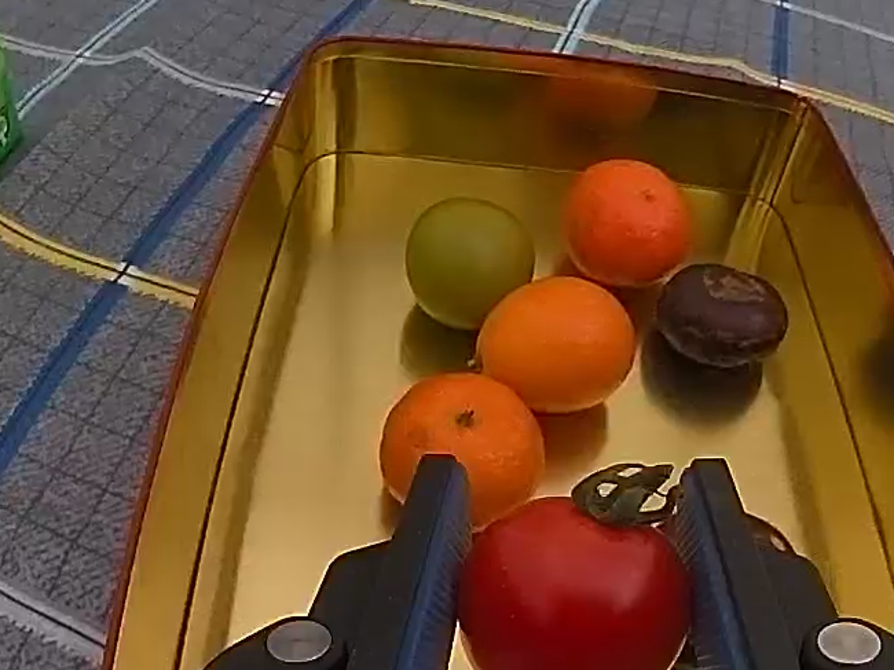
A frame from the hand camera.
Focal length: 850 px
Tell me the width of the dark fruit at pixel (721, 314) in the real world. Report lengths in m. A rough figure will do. 0.04 metres
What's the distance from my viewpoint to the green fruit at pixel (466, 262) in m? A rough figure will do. 0.23 metres
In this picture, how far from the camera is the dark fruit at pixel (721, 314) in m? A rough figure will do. 0.24 metres
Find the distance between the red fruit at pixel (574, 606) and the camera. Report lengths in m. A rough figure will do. 0.10 metres
